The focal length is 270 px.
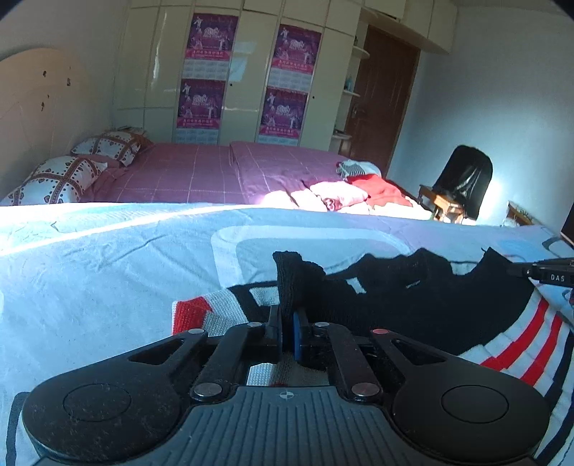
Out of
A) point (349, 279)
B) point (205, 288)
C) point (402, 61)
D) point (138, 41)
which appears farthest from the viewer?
point (402, 61)

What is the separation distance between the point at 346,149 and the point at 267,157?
2066 millimetres

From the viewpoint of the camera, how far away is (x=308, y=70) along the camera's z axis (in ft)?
6.926

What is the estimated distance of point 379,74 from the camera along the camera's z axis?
8.958 ft

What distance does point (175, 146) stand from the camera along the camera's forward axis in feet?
5.503

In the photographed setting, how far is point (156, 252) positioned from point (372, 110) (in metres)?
3.537

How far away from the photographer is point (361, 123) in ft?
10.189

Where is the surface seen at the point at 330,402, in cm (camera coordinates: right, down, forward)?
(1.1, 3.9, 6.1)

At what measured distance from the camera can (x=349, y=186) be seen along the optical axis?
124.6cm

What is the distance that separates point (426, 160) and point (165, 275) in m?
3.543

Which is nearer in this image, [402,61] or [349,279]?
[349,279]

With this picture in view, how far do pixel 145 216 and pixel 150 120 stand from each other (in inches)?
88.93

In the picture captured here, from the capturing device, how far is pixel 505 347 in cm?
18.2

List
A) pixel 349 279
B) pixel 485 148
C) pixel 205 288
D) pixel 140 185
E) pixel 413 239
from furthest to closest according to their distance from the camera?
1. pixel 485 148
2. pixel 140 185
3. pixel 413 239
4. pixel 349 279
5. pixel 205 288

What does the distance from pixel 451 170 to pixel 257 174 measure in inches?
92.45

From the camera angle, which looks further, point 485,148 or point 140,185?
point 485,148

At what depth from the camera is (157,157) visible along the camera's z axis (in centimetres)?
140.6

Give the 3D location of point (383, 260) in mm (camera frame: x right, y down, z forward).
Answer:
(114, 12, 306)

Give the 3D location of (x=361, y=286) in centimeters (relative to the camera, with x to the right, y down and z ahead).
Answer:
(7.3, 3.6, 25.8)

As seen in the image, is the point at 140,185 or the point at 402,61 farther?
the point at 402,61

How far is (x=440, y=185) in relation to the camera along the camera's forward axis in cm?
258.1

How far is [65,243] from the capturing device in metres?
0.219

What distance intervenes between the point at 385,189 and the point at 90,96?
1968 millimetres
